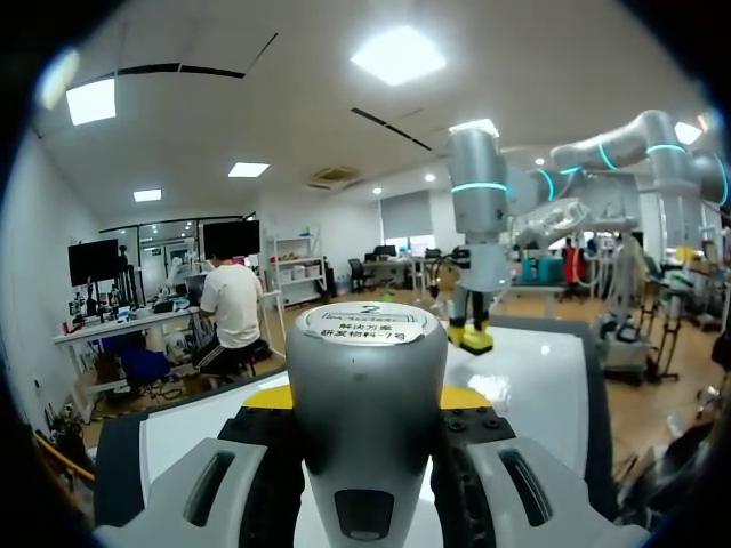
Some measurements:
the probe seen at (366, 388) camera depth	0.06m.
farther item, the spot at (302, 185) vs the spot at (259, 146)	The spot at (302, 185).
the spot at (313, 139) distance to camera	2.83m.
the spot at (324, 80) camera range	1.62m.
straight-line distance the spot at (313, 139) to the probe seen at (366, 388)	3.49m.
